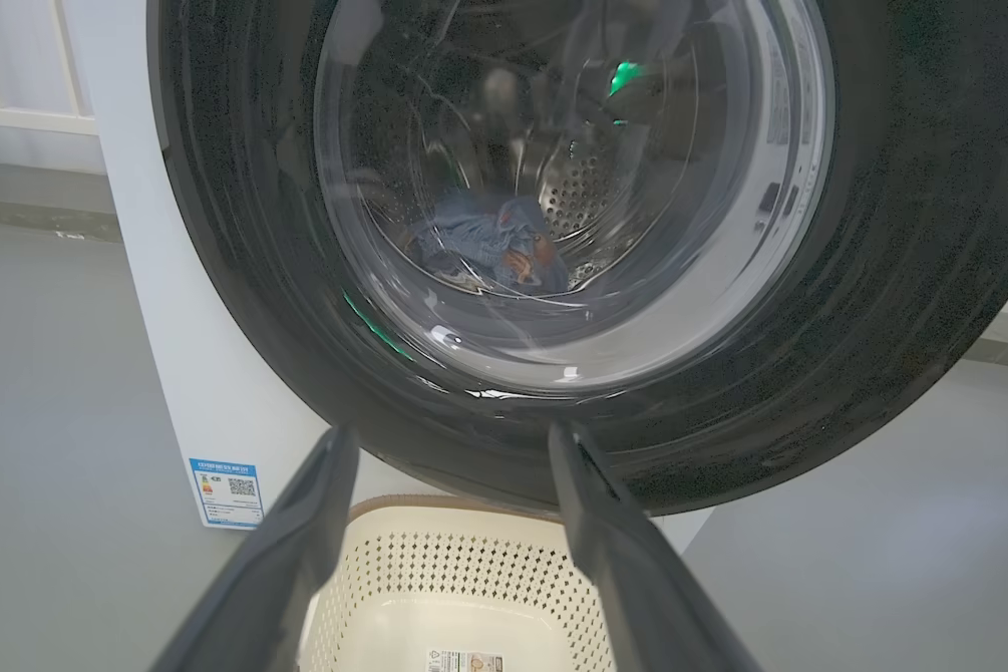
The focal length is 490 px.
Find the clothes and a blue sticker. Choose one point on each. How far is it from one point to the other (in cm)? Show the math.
Clothes: pixel (494, 236), depth ≈ 43.3 cm
Blue sticker: pixel (228, 491), depth ≈ 48.7 cm
Difference across the image ≈ 35.9 cm
Depth difference = 48.7 - 43.3 = 5.4 cm
Total distance = √(difference across the image² + depth difference²) = √(35.9² + 5.4²) = 36.3 cm
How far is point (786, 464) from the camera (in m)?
0.297
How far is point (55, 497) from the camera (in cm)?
53.5
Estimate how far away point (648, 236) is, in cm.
39.3
